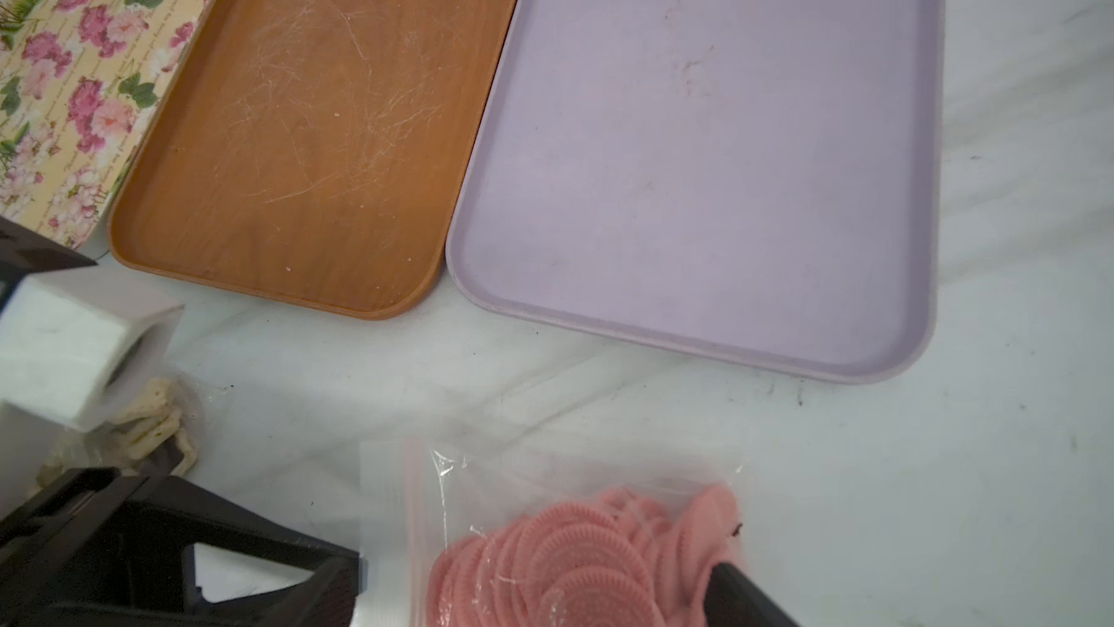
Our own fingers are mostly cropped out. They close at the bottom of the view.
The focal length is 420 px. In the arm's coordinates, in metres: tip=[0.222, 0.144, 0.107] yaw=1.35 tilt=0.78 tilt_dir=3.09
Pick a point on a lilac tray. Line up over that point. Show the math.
Lilac tray: pixel (697, 205)
Where the gripper would land: (555, 560)
Offset right in the picture ≈ 0.071 m
Offset up in the picture ≈ 0.152 m
Picture right, in the arm's axes = (cos(yaw), sin(yaw)) = (cos(1.35), sin(1.35)) = (0.219, 0.976)
Picture up, in the arm's axes = (-sin(yaw), cos(yaw)) = (-0.976, 0.219)
Move = offset right * picture right + offset up * picture up = 0.071 * (0.219, 0.976) + 0.152 * (-0.976, 0.219) = (-0.133, 0.103) m
Target = tip + move = (0.222, 0.144) + (-0.133, 0.103) = (0.089, 0.247) m
Distance to move = sqrt((-0.133)^2 + 0.103^2) = 0.168 m
Already lined up (within 0.02 m)? 0.168 >= 0.02, so no
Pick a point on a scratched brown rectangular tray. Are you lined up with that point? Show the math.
Scratched brown rectangular tray: pixel (293, 187)
Where the gripper would land: (555, 560)
Offset right in the picture ≈ -0.163 m
Offset up in the picture ≈ 0.188 m
Picture right, in the arm's axes = (cos(yaw), sin(yaw)) = (cos(1.35), sin(1.35)) = (0.219, 0.976)
Picture up, in the arm's axes = (-sin(yaw), cos(yaw)) = (-0.976, 0.219)
Move = offset right * picture right + offset up * picture up = -0.163 * (0.219, 0.976) + 0.188 * (-0.976, 0.219) = (-0.219, -0.118) m
Target = tip + move = (0.222, 0.144) + (-0.219, -0.118) = (0.003, 0.026) m
Distance to move = sqrt((-0.219)^2 + (-0.118)^2) = 0.249 m
Lined up (within 0.02 m)? 0.249 >= 0.02, so no
